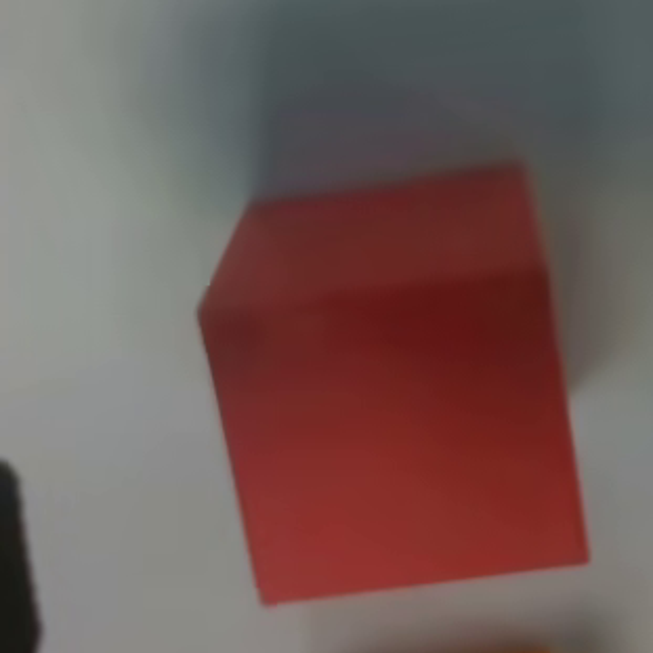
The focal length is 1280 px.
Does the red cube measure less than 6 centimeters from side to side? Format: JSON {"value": true}
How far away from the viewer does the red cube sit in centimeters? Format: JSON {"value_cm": 15.0}
